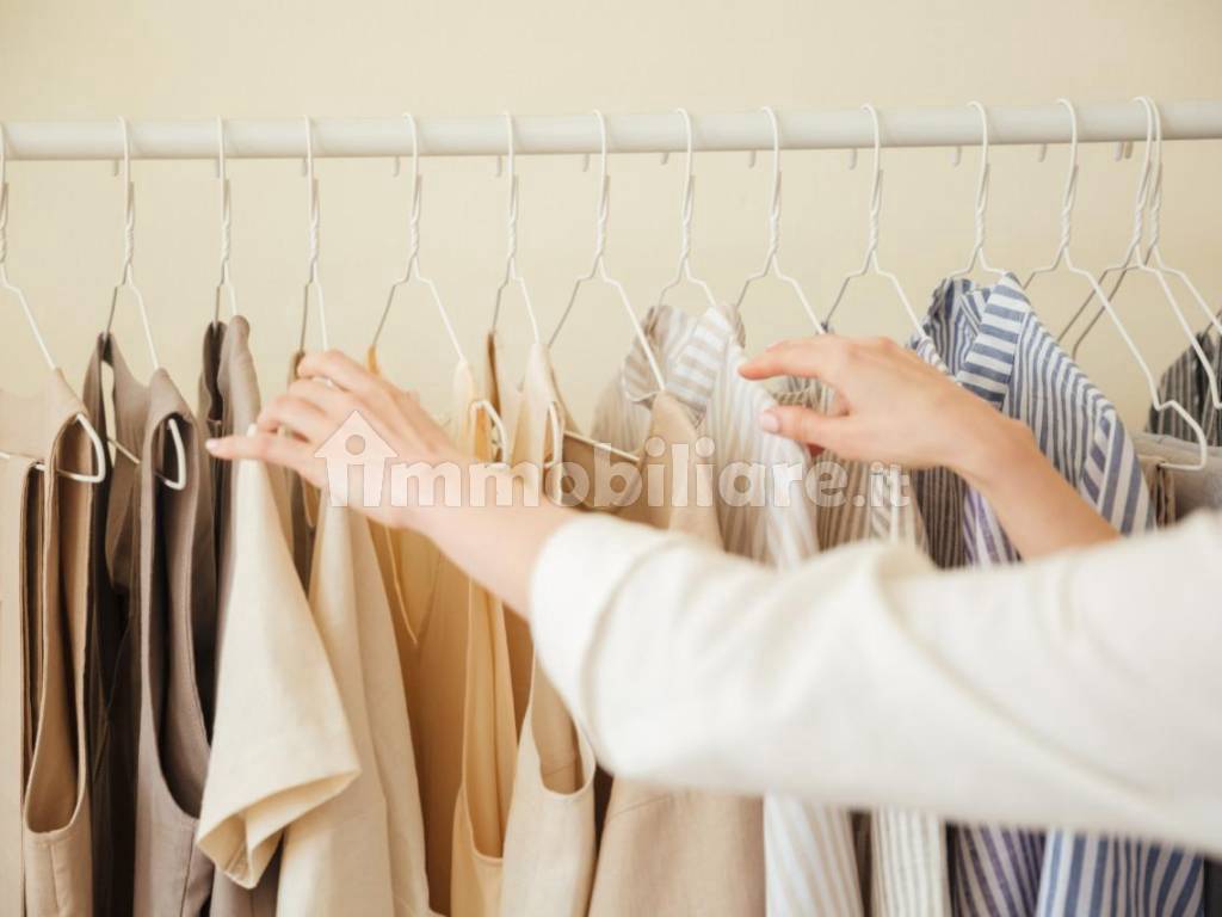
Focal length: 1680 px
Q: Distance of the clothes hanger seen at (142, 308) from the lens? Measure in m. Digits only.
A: 1.049
